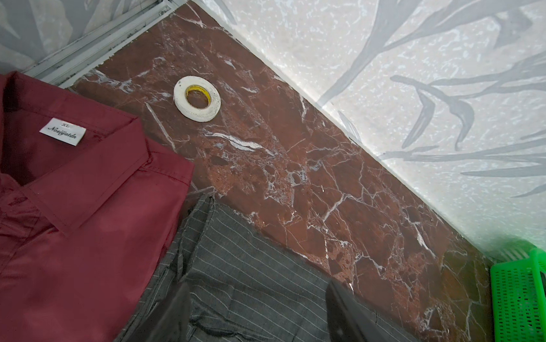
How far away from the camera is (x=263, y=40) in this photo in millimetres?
460

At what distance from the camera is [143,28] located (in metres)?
0.341

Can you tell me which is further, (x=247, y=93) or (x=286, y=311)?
(x=247, y=93)

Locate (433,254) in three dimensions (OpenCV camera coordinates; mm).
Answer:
(365, 178, 522)

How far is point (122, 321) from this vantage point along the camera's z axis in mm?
200

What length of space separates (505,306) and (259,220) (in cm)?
62.7

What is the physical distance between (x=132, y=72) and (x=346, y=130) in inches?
17.56

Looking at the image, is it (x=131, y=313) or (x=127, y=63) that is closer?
(x=131, y=313)

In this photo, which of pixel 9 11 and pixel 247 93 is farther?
pixel 247 93

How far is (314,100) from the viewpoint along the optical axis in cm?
51.5

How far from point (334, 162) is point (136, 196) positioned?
14.17 inches

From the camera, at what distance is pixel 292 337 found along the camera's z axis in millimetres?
290

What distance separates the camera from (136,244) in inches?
8.70

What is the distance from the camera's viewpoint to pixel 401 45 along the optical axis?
0.386 meters

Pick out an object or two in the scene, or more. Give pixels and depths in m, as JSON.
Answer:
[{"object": "folded maroon shirt", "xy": [50, 229], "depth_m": 0.194}, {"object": "charcoal pinstriped shirt", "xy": [251, 280], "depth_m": 0.283}, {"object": "tape roll", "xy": [197, 98], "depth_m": 0.348}]

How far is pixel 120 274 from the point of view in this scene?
0.209 meters

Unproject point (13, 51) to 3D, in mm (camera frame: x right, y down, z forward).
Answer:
(-337, -144, 257)

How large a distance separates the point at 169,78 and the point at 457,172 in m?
0.631
